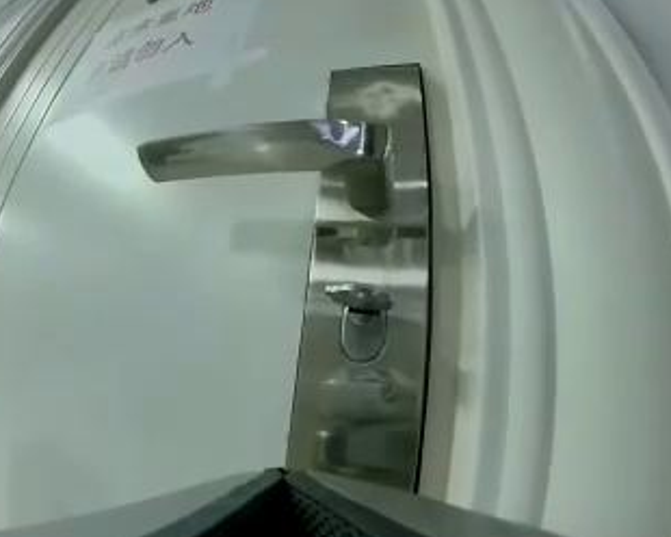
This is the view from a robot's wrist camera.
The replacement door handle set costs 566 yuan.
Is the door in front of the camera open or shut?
It looks shut
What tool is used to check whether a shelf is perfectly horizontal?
A spirit level
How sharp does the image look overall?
Slightly soft and blurry
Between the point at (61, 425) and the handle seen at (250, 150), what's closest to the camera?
the handle seen at (250, 150)
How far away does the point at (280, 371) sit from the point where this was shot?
roughly 178 mm
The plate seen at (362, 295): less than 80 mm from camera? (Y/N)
N
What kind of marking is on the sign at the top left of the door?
It has printed Chinese characters on it.
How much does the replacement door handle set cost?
The replacement door handle set costs 566 yuan.
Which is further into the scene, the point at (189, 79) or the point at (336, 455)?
the point at (189, 79)
